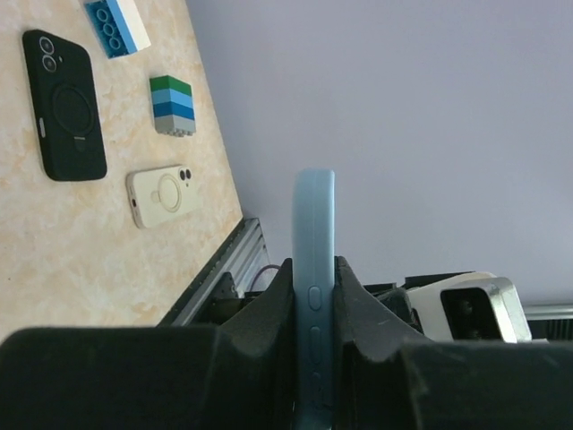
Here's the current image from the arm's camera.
Depth check: which is nearer the camera, the cream case at (163,193) or the black case at (65,103)? Reply in plain English. The black case sits closer.
Depth check: which is nearer the camera, the spot at (564,51) or the spot at (47,233)? Reply in plain English. The spot at (47,233) sits closer.
Depth check: which is nearer the camera, the spot at (196,116) or the spot at (149,151)? Reply in plain English. The spot at (149,151) sits closer.
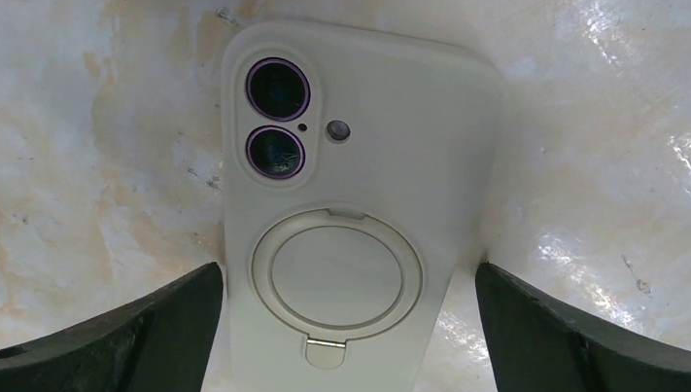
Depth check: which is nearer the camera, the spot at (634,272) or the spot at (541,358)? Reply in plain English. The spot at (541,358) sits closer.
Depth check: which is nearer the camera, the spot at (548,113) or the spot at (624,356)? Reply in plain English. The spot at (624,356) sits closer.
Depth check: which is nearer the camera, the spot at (662,282) or the spot at (190,51)? Reply in plain English. The spot at (190,51) sits closer.
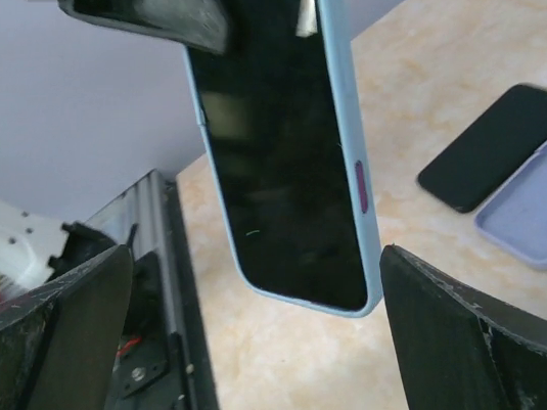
Depth check: which is nearer the camera, the phone at (275,150) or the black handset at (498,145)? Reply in plain English. The phone sits closer.
Depth check: which is nearer the camera, the spot at (460,14) or the spot at (79,199)? Reply in plain English. The spot at (460,14) sits closer.
Depth check: which is nearer the camera, the spot at (357,9) or the spot at (519,257)? Reply in plain English. The spot at (519,257) sits closer.
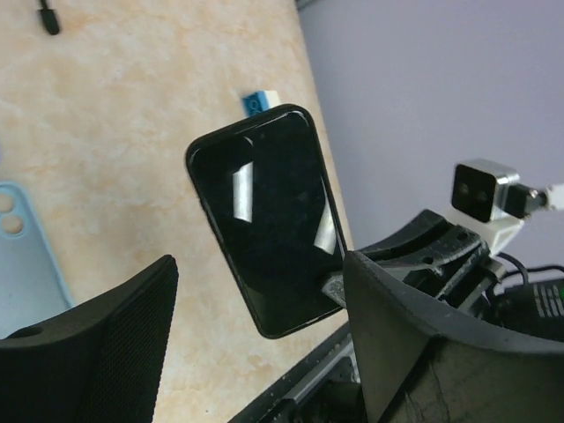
Depth check: which is nearer the camera, the phone at (268,220) or the spot at (130,170)? Reply in plain English. The phone at (268,220) sits closer.
Depth check: which is nearer the camera, the spot at (419,257) or the spot at (374,203)? Reply in plain English. The spot at (419,257) sits closer.
Depth check: which is nearer the camera, the spot at (305,204) or the spot at (388,295)? Reply in plain English. The spot at (388,295) sits closer.
